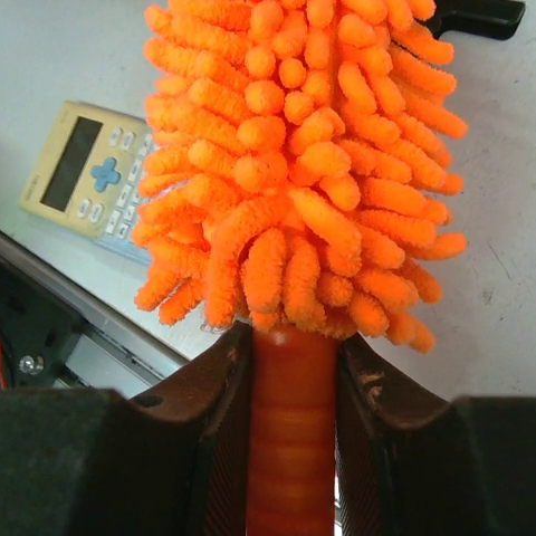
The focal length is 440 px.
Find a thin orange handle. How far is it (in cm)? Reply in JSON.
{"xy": [292, 462], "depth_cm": 11.0}
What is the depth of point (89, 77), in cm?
30.0
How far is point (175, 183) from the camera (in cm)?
11.8
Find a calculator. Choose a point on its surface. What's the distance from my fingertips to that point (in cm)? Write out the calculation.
Where the fingertips would meet: pixel (296, 324), depth ≈ 14.9 cm
Calculator: pixel (83, 183), depth ≈ 26.4 cm
Forward = object depth − fingertip depth = 26.4 − 14.9 = 11.5 cm
Right of the fingertips ≈ -13.0 cm
Down from the fingertips ≈ -7.1 cm
Straight-line distance = √(forward² + right² + down²) = √(11.5² + (-13.0)² + (-7.1)²) = 18.8 cm
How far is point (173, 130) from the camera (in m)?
0.116
